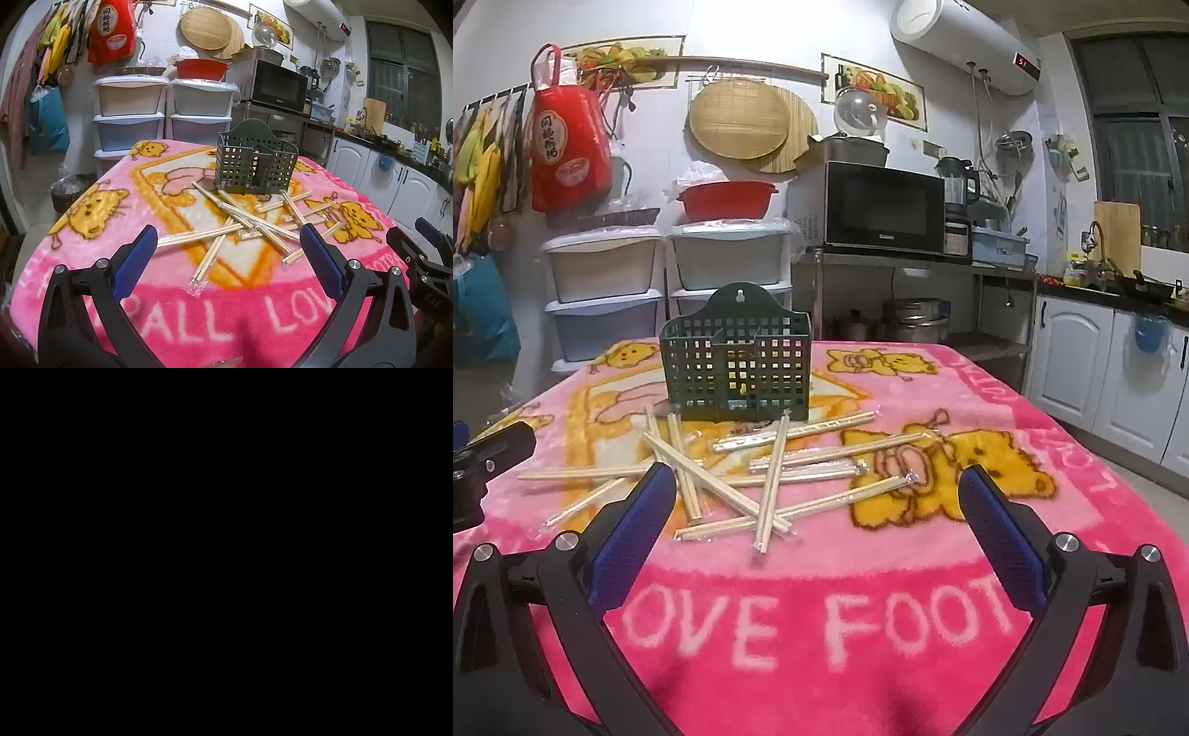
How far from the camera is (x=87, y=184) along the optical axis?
0.761 meters

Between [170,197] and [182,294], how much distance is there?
0.690ft

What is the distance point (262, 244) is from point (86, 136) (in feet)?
3.600

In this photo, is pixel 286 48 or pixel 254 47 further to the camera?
pixel 286 48

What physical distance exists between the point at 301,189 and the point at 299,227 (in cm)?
16.8

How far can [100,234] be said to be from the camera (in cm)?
20.4

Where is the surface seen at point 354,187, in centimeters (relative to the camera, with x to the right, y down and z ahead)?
(127.9, 7.0, 139.2)

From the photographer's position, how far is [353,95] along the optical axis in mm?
1587

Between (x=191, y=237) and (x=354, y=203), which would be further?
(x=354, y=203)

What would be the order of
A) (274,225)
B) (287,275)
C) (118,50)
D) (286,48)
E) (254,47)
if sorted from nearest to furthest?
1. (287,275)
2. (274,225)
3. (118,50)
4. (254,47)
5. (286,48)

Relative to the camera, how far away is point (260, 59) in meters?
0.795

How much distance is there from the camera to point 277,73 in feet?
2.805

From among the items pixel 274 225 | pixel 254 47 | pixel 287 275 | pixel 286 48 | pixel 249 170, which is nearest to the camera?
pixel 287 275

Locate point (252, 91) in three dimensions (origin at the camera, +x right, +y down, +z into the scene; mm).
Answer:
(142, -491, 871)

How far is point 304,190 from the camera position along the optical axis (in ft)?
1.400

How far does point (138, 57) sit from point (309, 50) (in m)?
1.727

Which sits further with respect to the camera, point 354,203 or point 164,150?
point 164,150

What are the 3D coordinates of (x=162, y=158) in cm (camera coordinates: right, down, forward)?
(-20.3, -7.1, 53.6)

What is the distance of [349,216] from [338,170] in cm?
147.3

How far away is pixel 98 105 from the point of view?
1.899ft

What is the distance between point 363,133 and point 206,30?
1881 mm

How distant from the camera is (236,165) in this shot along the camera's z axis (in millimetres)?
357

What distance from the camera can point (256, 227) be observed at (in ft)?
0.872
